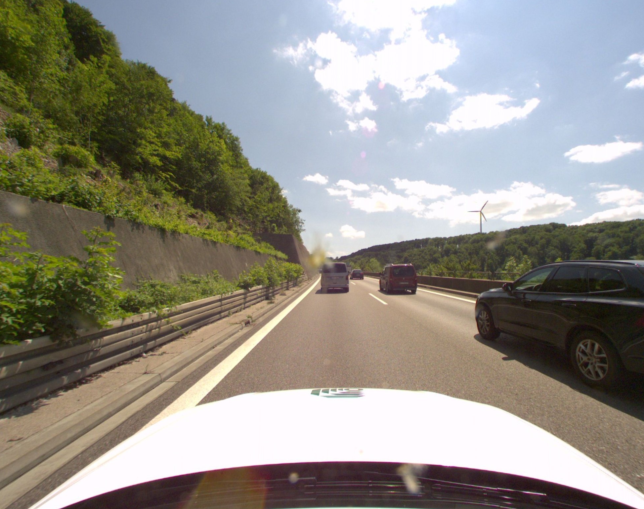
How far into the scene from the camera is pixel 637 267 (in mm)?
3599

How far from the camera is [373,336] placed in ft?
23.0

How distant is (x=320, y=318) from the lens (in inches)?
385

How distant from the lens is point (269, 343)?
22.0 ft

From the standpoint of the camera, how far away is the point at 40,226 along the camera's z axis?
6.07 meters

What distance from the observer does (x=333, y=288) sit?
65.6 feet

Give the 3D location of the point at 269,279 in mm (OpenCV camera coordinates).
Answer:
(-2477, 1206, 15287)

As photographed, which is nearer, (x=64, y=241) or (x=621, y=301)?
(x=621, y=301)

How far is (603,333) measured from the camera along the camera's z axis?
3.84 metres

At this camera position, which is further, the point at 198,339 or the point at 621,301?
the point at 198,339

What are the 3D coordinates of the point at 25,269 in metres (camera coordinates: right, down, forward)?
(-3.28, 0.17, 3.67)

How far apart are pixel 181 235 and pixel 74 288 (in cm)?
839

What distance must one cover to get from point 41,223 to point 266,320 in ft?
18.4

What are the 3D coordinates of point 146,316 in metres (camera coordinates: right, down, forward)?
(-2.93, 1.03, 5.43)

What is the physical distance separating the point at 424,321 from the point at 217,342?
5685mm

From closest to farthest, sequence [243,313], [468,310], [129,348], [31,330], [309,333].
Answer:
[31,330], [129,348], [309,333], [243,313], [468,310]

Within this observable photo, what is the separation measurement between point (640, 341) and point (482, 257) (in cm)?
2744

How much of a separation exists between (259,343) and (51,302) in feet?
12.3

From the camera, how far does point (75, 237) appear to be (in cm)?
679

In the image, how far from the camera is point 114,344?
4670mm

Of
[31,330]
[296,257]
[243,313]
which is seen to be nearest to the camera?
[31,330]

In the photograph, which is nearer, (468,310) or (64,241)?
(64,241)

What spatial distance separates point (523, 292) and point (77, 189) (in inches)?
401
